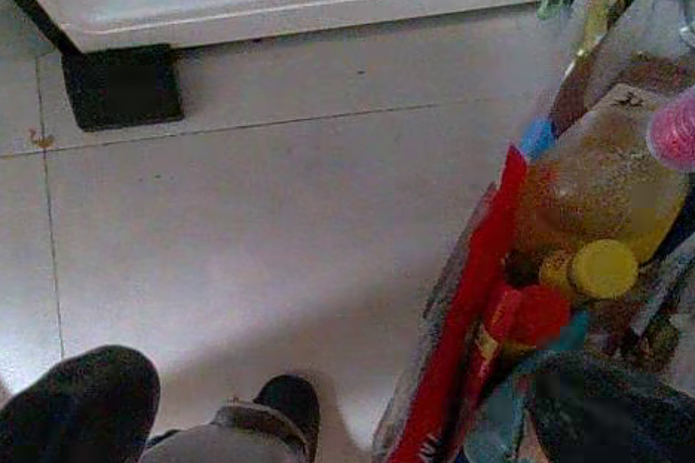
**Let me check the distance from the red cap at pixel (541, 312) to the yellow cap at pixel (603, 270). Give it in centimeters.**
Somewhere around 3 cm.

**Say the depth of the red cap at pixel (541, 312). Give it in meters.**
Depth: 0.25 m.

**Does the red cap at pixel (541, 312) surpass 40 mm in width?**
No.

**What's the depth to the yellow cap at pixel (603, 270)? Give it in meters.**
0.23 m from the camera.

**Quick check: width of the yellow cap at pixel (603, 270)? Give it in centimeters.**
Approximately 2 cm.

